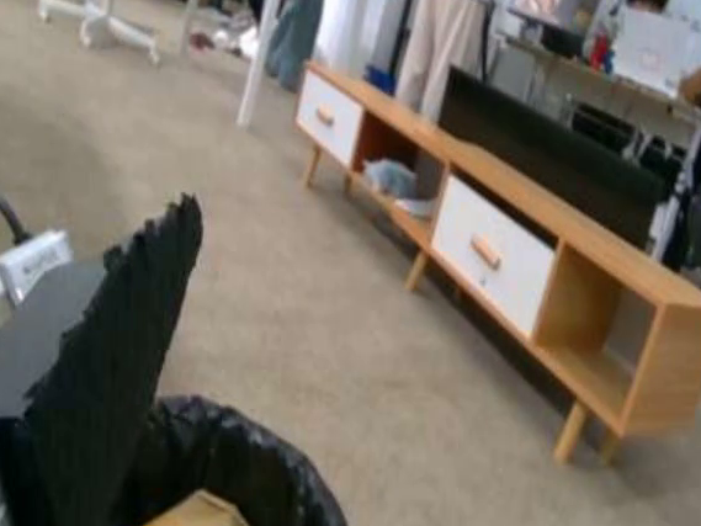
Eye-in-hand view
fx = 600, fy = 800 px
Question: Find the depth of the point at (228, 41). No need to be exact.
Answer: 4.41 m

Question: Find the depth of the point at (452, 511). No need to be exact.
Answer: 1.15 m

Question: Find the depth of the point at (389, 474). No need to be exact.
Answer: 1.18 m

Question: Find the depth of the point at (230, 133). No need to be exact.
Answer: 2.72 m

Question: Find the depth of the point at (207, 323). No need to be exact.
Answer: 1.40 m

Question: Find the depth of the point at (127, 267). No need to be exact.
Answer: 0.09 m

